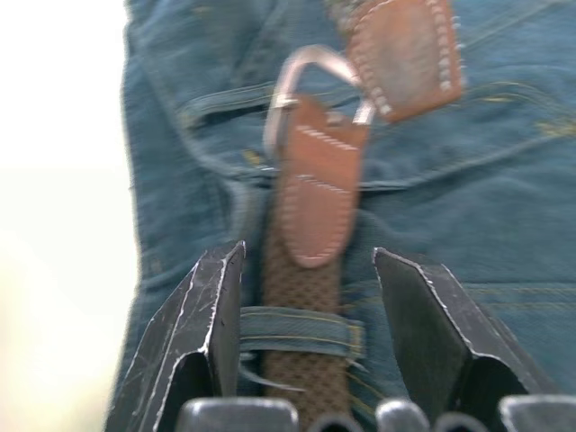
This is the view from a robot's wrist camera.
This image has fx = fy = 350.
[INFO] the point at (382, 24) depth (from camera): 4.8 inches
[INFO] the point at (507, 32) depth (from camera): 8.0 inches
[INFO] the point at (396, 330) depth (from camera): 3.4 inches
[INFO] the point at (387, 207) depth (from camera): 6.2 inches
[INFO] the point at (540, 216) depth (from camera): 6.0 inches
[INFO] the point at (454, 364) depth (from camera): 2.4 inches
